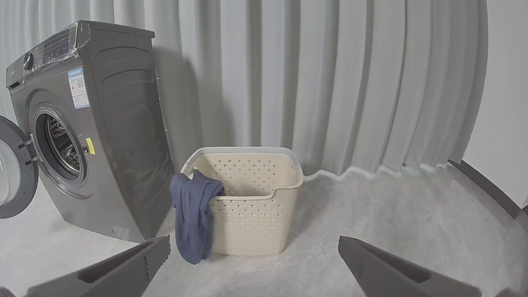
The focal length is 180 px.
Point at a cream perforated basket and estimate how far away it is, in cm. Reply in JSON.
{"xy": [262, 181], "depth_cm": 76.7}
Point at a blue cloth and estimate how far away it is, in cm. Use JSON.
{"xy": [191, 194], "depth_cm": 47.5}
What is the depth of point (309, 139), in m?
1.003
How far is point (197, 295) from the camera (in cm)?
50.2
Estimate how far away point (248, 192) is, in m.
0.802
